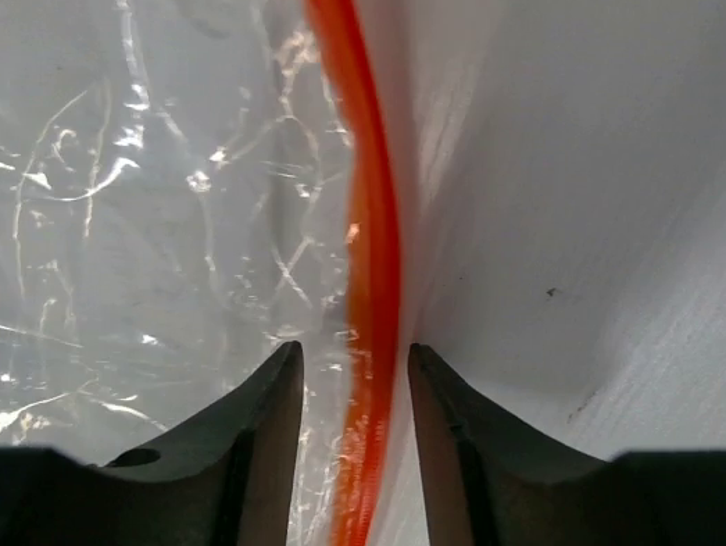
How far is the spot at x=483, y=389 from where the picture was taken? About 14.7 centimetres.
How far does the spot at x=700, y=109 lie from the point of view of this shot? About 10.7 centimetres.
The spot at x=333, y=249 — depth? About 14.3 centimetres.
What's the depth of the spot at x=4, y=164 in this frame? About 18.3 centimetres.
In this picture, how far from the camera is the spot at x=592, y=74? About 11.2 centimetres.
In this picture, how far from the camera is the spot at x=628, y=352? About 12.9 centimetres.
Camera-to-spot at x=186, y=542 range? About 5.5 centimetres.
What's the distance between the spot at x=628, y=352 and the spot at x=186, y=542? About 11.1 centimetres.
